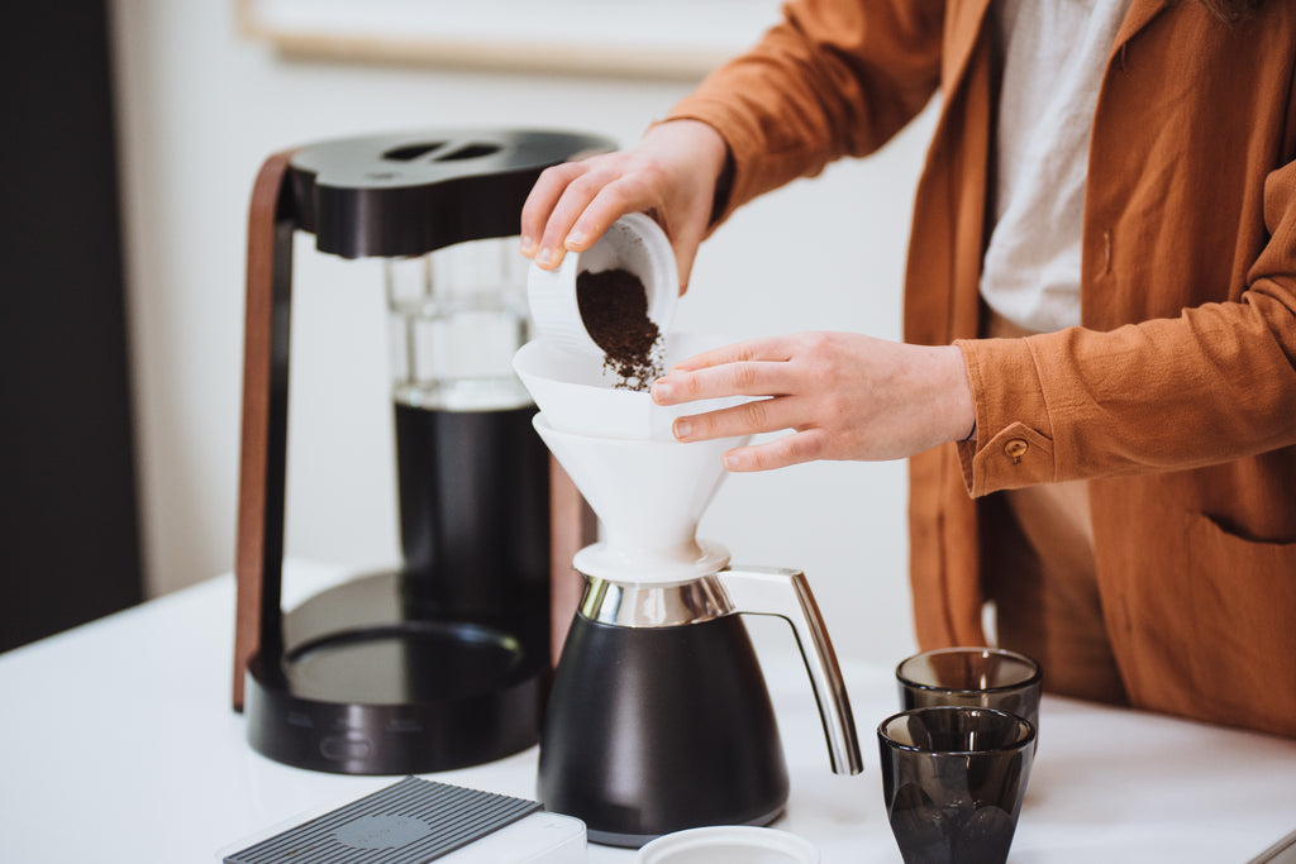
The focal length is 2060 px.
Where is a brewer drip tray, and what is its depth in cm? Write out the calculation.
Location: (391, 687)
Edge pixels: (247, 682), (547, 692)
Size in the image = √((547 − 247)² + (692 − 682)²) = 300 px
Actual size ≈ 17.1 cm
Depth = focal length × actual size / size in the image = 2060 × 17.1 / 300 = 117.4 cm
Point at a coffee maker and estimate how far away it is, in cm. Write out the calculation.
Location: (451, 467)
Edge pixels: (399, 772), (420, 135)
Size in the image = √((420 − 399)² + (772 − 135)²) = 637 px
Actual size ≈ 38.2 cm
Depth = focal length × actual size / size in the image = 2060 × 38.2 / 637 = 123.5 cm
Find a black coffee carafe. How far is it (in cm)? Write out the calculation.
Location: (670, 650)
Edge pixels: (624, 394), (697, 825)
Size in the image = √((697 − 624)² + (825 − 394)²) = 437 px
Actual size ≈ 21.9 cm
Depth = focal length × actual size / size in the image = 2060 × 21.9 / 437 = 103.2 cm
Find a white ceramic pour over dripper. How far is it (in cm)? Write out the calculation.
Location: (630, 463)
Edge pixels: (544, 340), (692, 577)
Size in the image = √((692 − 544)² + (577 − 340)²) = 279 px
Actual size ≈ 13.9 cm
Depth = focal length × actual size / size in the image = 2060 × 13.9 / 279 = 102.6 cm
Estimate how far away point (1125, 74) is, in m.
1.141
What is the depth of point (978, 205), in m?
1.265
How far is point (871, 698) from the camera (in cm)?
124.5
